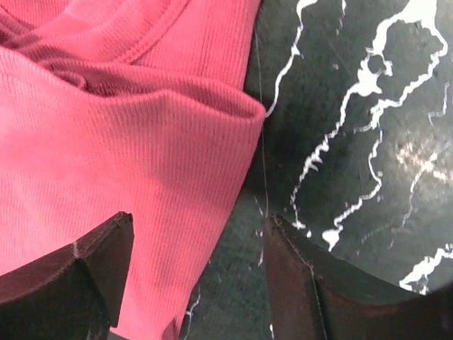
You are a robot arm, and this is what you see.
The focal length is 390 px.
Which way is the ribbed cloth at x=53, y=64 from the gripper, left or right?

Left.

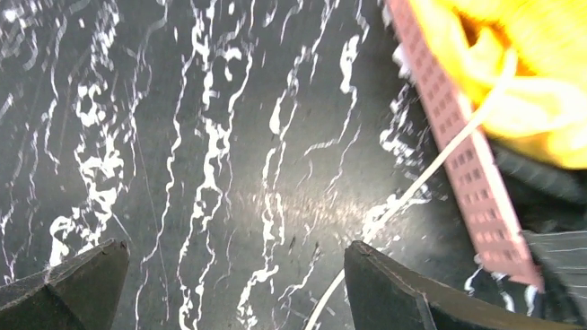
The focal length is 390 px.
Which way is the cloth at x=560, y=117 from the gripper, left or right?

Right.

